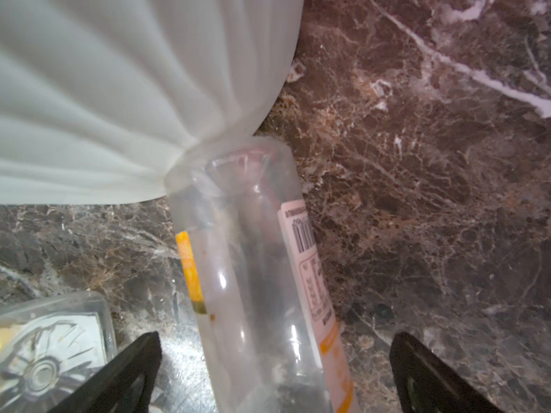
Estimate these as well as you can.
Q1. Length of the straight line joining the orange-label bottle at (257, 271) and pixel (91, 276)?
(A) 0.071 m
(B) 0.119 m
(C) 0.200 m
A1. B

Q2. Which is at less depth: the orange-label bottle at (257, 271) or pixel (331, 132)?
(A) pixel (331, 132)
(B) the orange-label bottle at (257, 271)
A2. B

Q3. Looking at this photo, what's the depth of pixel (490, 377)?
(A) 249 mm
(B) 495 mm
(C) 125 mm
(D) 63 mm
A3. C

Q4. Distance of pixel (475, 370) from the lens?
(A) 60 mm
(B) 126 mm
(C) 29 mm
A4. B

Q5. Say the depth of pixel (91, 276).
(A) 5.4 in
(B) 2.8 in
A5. A

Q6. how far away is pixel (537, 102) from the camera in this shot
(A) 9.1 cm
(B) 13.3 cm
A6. B

